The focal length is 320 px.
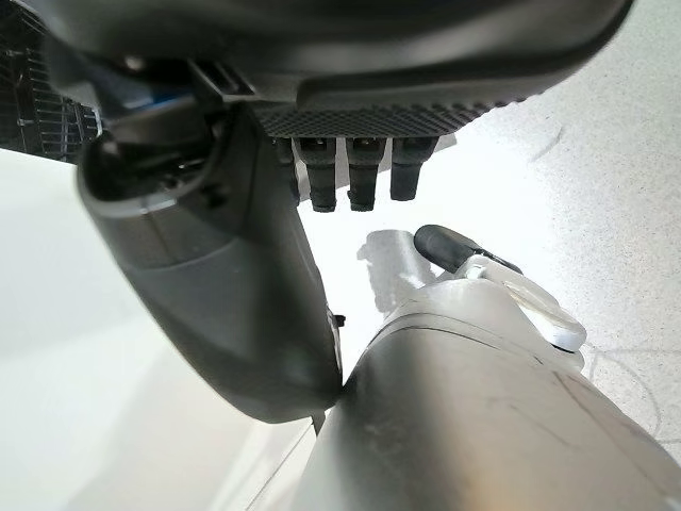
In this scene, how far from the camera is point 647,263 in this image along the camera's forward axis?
1.954 feet

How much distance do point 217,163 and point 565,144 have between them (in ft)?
2.406

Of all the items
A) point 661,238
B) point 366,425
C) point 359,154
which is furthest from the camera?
point 661,238

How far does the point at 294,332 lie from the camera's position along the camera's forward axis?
0.064m

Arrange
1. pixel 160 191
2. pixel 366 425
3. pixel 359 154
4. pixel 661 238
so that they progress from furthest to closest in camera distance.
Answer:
pixel 661 238 > pixel 359 154 > pixel 366 425 > pixel 160 191

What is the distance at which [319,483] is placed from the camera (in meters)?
0.066

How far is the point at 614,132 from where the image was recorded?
0.590m

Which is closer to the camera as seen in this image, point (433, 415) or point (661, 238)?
point (433, 415)

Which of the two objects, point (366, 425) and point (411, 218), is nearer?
point (366, 425)

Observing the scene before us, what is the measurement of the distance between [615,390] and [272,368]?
0.799 m

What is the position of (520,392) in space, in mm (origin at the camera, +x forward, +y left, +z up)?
(72, -41, -29)

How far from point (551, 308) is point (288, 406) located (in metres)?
0.300

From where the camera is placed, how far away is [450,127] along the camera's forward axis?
7.7 centimetres

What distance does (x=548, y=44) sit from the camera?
0.046m

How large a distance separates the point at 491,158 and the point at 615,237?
0.275m

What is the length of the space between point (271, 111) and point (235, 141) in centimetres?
1.6

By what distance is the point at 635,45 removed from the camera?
0.579 m

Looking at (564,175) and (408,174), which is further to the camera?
(564,175)

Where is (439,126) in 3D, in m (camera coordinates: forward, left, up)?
(0.076, -0.024, 0.033)

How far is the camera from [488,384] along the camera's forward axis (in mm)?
72

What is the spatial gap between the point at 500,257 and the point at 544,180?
162 mm

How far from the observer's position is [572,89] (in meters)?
0.591

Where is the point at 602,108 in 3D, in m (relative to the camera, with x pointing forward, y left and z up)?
(0.590, -0.488, 0.291)
